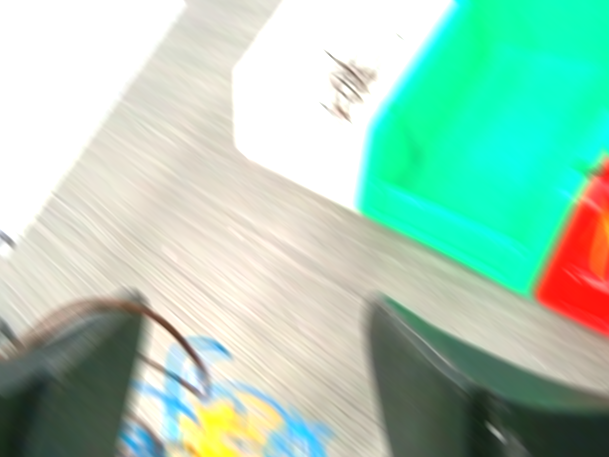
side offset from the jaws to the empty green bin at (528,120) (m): right: 0.187
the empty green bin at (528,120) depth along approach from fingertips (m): 0.193
